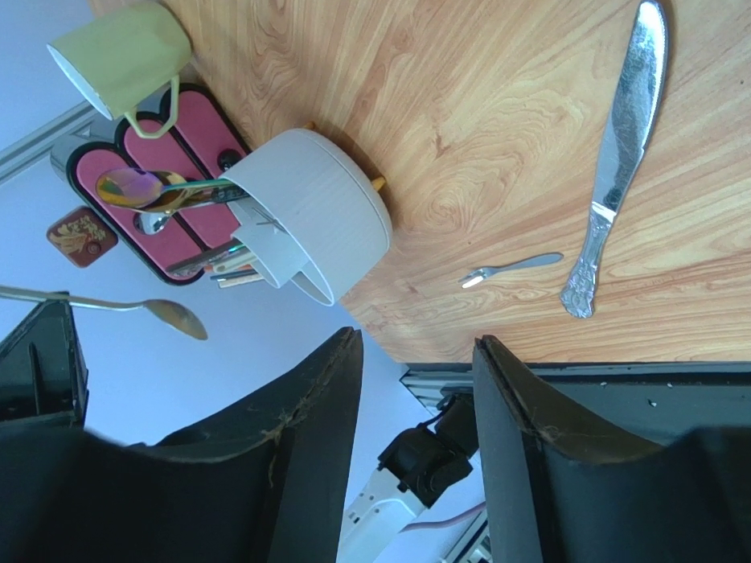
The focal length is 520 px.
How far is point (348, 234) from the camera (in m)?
0.427
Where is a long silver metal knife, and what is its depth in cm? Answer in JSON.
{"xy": [640, 83], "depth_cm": 20.9}
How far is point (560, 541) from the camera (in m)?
0.060
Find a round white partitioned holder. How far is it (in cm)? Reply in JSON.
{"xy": [315, 223], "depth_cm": 40.6}
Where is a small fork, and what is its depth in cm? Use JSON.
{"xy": [547, 258], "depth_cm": 35.3}
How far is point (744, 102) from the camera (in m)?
0.190
